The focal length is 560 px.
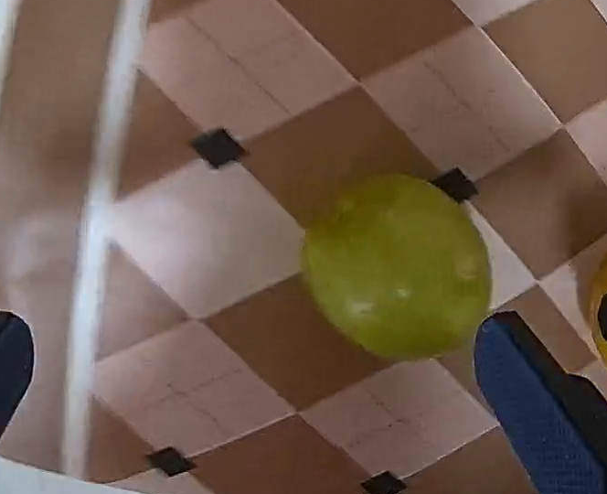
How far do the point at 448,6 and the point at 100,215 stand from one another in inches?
5.69

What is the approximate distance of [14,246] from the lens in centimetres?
18.3

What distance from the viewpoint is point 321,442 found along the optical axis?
0.206 m

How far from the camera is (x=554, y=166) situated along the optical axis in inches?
7.80

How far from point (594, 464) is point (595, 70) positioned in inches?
6.87

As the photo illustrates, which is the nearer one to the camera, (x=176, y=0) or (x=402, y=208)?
(x=402, y=208)

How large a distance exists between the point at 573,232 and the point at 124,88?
176mm

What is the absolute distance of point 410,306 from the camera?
0.150 m

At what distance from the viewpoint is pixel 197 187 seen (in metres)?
0.186

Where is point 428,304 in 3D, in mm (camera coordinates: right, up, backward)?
(34, -16, -151)

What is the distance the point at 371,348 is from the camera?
15.9 centimetres

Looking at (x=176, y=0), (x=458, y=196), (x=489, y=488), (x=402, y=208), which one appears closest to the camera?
(x=402, y=208)

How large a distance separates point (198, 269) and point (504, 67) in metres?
0.132

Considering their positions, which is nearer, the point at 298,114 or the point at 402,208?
the point at 402,208

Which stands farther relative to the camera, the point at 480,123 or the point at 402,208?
the point at 480,123

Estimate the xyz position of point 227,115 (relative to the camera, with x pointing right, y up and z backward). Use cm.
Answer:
(-2.5, 4.4, -18.3)

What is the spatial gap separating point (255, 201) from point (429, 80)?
2.93 inches

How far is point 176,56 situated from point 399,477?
18.1 centimetres

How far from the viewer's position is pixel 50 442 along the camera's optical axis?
7.73 inches

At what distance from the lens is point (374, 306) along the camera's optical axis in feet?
0.495

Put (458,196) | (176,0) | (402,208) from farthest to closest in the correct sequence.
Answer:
(458,196), (176,0), (402,208)

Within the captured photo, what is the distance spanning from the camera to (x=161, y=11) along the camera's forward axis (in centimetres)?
17.5

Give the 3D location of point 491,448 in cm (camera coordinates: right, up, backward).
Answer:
(7.8, -8.6, -21.5)
